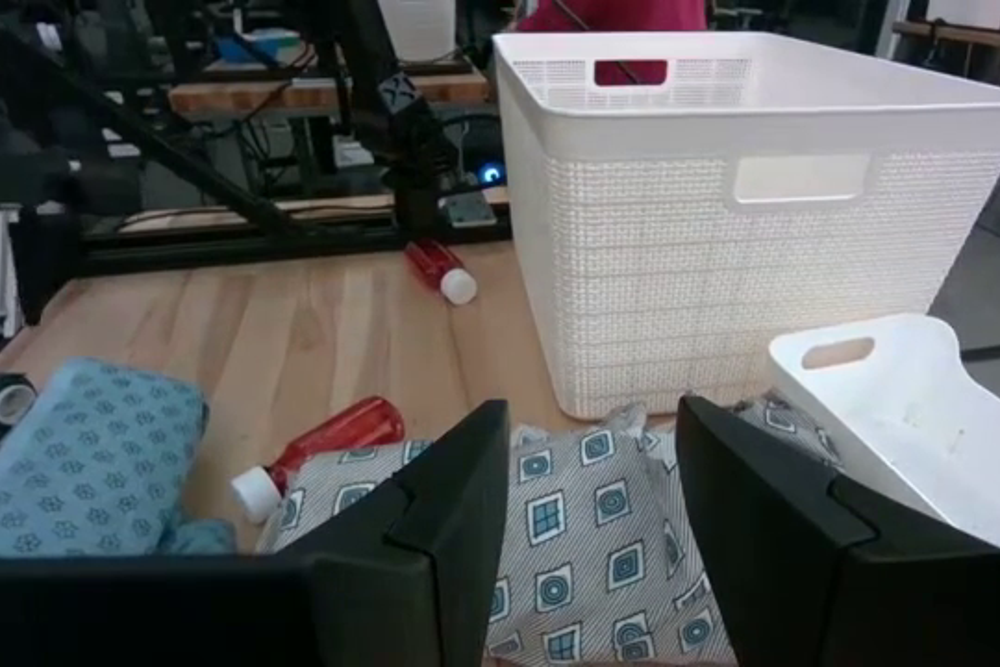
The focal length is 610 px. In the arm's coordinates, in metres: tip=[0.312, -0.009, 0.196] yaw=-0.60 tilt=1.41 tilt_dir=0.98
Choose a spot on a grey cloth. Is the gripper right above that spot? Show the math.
Grey cloth: pixel (589, 510)
Where the gripper would land: below the image
Error right in the image ≈ 0.002 m
Error up in the image ≈ 0.107 m
Image right, in the arm's axes = (cos(yaw), sin(yaw)) = (cos(-0.60), sin(-0.60)) = (0.825, -0.565)
Image up, in the arm's axes = (-sin(yaw), cos(yaw)) = (0.565, 0.825)
Move = error right · image right + error up · image up = 0.002 · (0.825, -0.565) + 0.107 · (0.565, 0.825) = (0.062, 0.087) m
Target = tip + move = (0.312, -0.009) + (0.062, 0.087) = (0.374, 0.078) m
Length of the move = √(0.062² + 0.087²) = 0.107 m
Lined up (within 0.02 m)? 0.107 ≥ 0.02, so no
